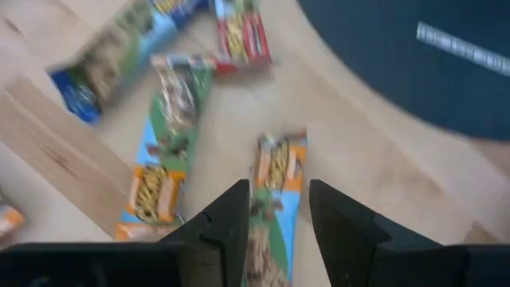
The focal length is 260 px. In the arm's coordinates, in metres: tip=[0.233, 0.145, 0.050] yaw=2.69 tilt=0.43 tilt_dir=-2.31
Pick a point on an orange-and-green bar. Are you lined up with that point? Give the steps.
Orange-and-green bar: pixel (276, 179)
Going straight down, the gripper lands at: (260, 179)
Error right in the picture ≈ 0.010 m
Error up in the picture ≈ 0.000 m
Picture right, in the arm's axes = (cos(yaw), sin(yaw)) = (cos(2.69), sin(2.69)) = (-0.900, 0.436)
Picture up, in the arm's axes = (-sin(yaw), cos(yaw)) = (-0.436, -0.900)
Move = error right * picture right + error up * picture up = 0.010 * (-0.900, 0.436) + 0.000 * (-0.436, -0.900) = (-0.009, 0.004) m
New position = tip + move = (0.233, 0.145) + (-0.009, 0.004) = (0.224, 0.149) m
Length of the move = sqrt((-0.009)^2 + 0.004^2) = 0.010 m
Lined up (within 0.02 m)? 0.010 < 0.02, so yes
